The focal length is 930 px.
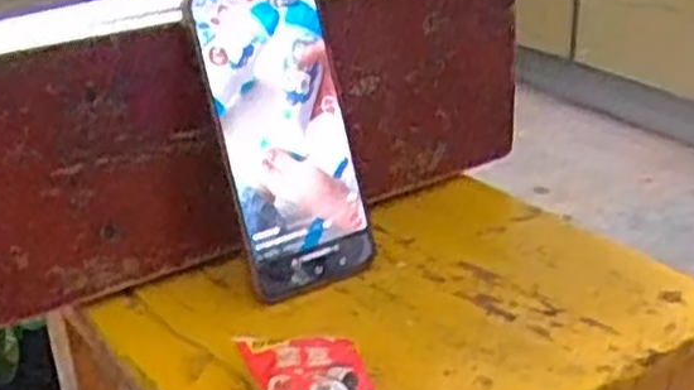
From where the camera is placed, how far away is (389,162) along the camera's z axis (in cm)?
59.7

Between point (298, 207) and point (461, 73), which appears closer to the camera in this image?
point (298, 207)

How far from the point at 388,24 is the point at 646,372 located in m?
0.26

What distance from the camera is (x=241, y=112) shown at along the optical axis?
473 millimetres

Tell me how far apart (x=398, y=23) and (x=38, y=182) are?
0.24m

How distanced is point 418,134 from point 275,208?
0.614 feet

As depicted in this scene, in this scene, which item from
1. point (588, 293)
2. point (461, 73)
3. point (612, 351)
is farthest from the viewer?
point (461, 73)

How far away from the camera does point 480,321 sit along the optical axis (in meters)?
0.47

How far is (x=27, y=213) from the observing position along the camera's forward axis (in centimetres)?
44.3

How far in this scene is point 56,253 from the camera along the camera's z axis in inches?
17.92

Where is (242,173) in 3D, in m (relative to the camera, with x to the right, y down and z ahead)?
(-0.053, -0.011, 0.473)

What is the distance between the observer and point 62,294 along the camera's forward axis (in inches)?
18.11

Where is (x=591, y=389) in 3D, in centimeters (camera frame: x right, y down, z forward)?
(10.7, 8.5, 41.4)

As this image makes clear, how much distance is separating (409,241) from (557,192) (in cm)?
217.9

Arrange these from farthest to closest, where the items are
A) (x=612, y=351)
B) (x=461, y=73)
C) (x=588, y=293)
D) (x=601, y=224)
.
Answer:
(x=601, y=224) → (x=461, y=73) → (x=588, y=293) → (x=612, y=351)

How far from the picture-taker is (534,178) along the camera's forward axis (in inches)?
106.41

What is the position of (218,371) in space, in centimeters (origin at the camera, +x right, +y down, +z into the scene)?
(-5.9, 8.1, 42.8)

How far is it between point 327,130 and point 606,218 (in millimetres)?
2026

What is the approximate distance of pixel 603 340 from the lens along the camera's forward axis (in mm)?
450

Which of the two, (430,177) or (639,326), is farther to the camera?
(430,177)

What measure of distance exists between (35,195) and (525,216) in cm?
29.9

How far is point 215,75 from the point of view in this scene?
46.7 centimetres

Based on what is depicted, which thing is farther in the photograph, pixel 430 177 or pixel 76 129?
pixel 430 177
